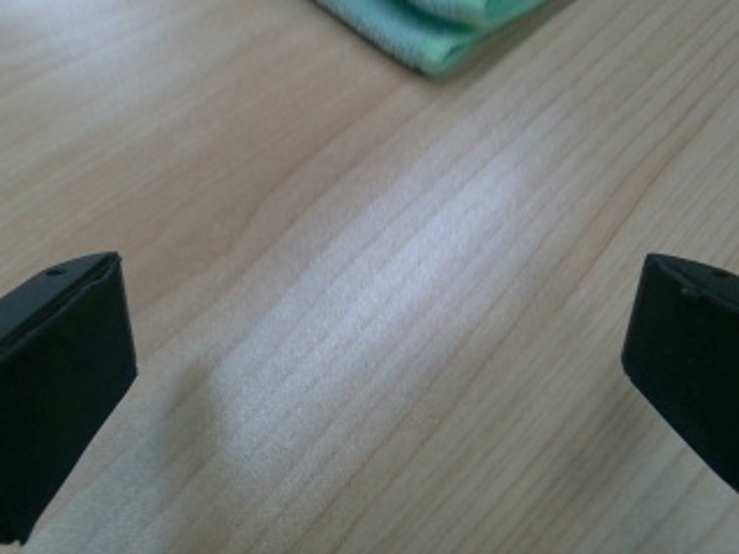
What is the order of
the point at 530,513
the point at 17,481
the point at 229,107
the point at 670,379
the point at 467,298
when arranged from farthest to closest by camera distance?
the point at 229,107 > the point at 467,298 > the point at 530,513 > the point at 670,379 > the point at 17,481

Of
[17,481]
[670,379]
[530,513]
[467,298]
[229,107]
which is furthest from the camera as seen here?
[229,107]

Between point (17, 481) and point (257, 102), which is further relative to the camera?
point (257, 102)

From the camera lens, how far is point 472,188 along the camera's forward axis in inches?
5.45

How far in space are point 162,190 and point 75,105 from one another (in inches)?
1.76

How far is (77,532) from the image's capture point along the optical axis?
3.85 inches

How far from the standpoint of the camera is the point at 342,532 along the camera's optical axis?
10.0 cm

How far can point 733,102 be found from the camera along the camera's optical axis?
0.513ft

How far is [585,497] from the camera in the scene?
0.346 feet

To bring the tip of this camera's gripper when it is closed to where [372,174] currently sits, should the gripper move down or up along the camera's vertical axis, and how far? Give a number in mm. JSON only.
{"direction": "up", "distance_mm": 30}

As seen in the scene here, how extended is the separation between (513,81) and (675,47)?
2.26 inches

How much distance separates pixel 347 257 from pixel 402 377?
0.03 m

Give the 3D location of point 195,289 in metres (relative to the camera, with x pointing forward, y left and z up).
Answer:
(0.122, 0.043, -0.003)

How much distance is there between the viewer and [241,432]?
0.11 meters

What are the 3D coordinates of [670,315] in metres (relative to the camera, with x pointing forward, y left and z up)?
(0.074, -0.043, -0.005)

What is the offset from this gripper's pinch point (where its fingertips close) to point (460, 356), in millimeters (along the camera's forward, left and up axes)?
(6, -16, -16)

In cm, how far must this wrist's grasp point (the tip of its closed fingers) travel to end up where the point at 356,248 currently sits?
2.1

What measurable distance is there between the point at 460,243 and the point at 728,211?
74 mm

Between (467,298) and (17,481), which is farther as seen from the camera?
(467,298)

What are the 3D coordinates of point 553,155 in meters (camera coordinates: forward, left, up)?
(0.144, -0.052, 0.034)

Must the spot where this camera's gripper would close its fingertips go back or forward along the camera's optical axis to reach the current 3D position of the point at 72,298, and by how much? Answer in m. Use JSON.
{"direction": "back", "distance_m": 0.044}

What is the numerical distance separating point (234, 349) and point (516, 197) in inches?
3.30

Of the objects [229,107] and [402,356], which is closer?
[402,356]

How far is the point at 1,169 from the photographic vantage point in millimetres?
135

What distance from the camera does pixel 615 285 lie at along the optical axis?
0.13 meters

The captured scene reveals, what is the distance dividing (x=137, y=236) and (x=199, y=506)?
0.07m

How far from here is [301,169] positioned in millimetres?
139
